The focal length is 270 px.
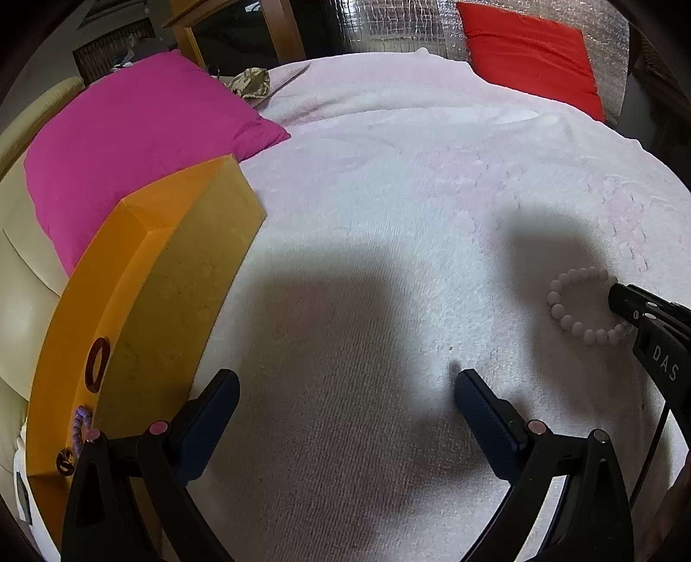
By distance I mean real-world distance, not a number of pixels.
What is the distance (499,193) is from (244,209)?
193 millimetres

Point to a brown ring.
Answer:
(96, 365)

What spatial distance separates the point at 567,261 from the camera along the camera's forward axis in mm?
130

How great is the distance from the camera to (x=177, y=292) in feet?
0.407

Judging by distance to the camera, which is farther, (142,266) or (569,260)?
(142,266)

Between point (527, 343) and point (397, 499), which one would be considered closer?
point (397, 499)

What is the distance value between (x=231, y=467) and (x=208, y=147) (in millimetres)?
342

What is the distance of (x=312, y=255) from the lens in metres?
0.167

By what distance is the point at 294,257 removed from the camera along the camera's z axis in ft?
0.558

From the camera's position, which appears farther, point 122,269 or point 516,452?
point 122,269

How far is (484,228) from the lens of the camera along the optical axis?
0.155m

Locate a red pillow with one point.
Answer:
(531, 56)

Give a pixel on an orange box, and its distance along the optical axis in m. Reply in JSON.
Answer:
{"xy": [164, 277], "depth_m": 0.115}

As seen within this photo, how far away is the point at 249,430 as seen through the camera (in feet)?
0.375

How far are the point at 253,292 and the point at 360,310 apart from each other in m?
0.070

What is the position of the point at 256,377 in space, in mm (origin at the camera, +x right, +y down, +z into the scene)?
(-46, 42, 129)

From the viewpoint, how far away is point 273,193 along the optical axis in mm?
222

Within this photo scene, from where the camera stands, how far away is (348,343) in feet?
0.428

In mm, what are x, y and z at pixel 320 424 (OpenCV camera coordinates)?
(-11, 58, 111)

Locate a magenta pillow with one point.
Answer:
[130,143]

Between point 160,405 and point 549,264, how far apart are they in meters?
0.247
